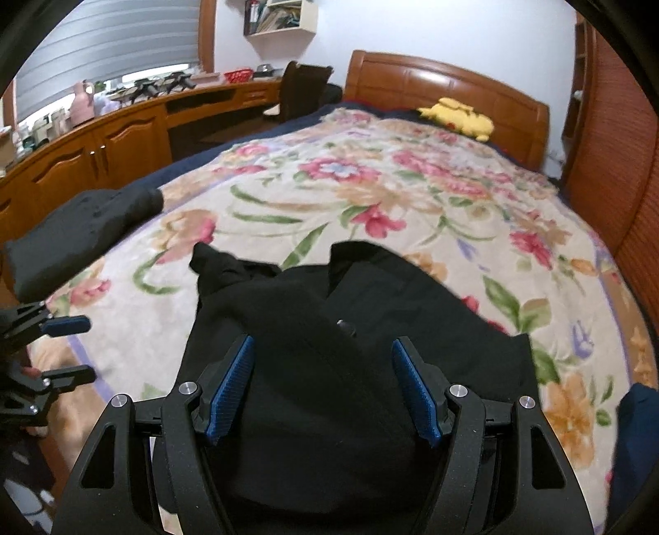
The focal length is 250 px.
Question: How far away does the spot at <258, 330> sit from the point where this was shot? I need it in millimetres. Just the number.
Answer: 125

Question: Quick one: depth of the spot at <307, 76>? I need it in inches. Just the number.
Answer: 41.1

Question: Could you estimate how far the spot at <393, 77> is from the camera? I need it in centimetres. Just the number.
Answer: 130.0

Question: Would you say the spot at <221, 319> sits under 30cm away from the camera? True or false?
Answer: true

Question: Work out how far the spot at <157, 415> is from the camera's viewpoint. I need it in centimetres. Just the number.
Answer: 6.0

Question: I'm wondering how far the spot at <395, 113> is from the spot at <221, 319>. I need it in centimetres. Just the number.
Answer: 158.6

